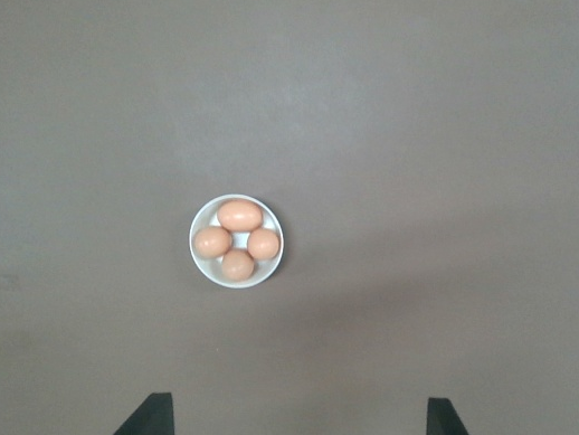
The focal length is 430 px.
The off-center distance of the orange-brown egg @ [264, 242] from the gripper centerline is 3 in to the left.
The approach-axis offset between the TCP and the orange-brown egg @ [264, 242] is 15 in.
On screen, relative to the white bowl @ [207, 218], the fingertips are lower.
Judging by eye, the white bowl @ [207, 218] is 22 in from the camera.
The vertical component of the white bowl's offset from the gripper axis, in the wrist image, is 2 in up.
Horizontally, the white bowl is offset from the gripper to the left.
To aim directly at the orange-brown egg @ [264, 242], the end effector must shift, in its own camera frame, up.
